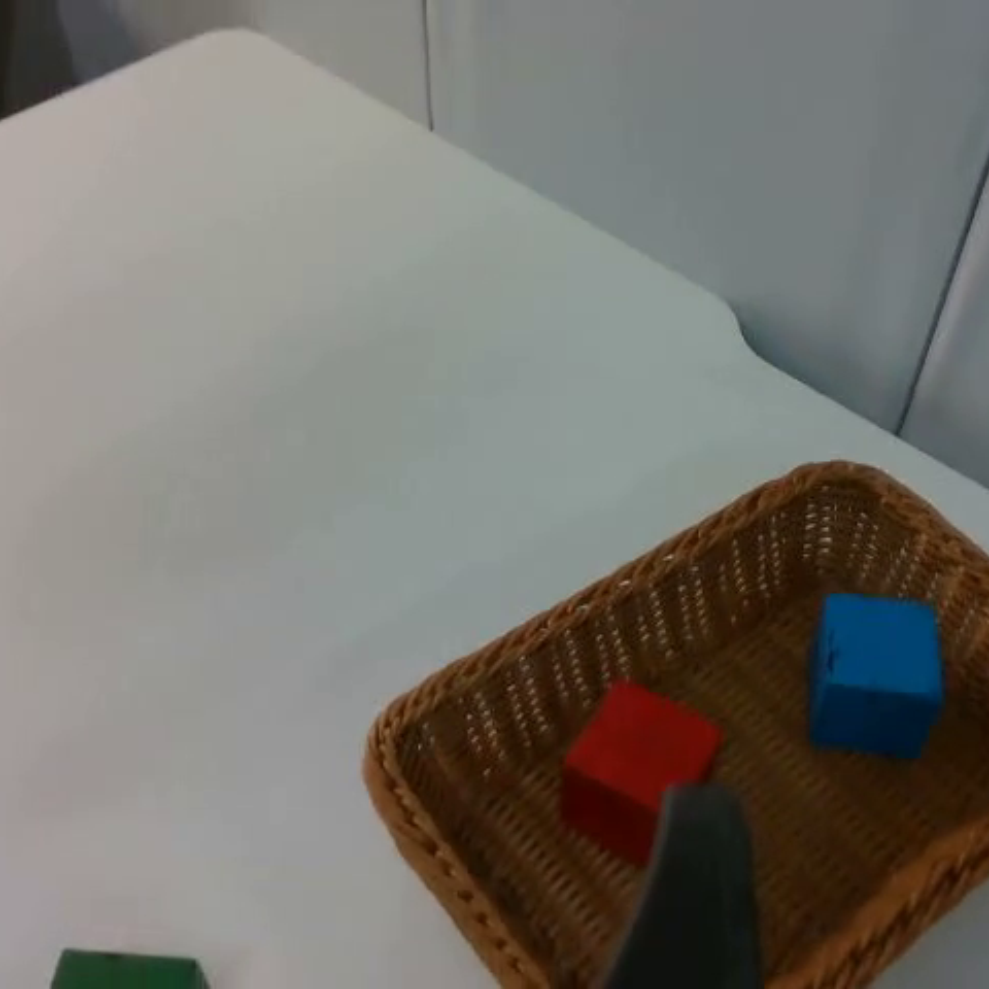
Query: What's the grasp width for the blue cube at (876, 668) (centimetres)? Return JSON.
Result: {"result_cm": 5.5}
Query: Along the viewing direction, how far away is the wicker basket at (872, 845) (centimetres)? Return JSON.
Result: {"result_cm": 53.8}
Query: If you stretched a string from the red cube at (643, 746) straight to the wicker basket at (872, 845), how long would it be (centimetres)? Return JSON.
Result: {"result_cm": 11.5}
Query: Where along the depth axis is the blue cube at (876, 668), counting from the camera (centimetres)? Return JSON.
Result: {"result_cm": 53.4}
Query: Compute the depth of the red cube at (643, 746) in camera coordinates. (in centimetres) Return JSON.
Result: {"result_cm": 50.4}
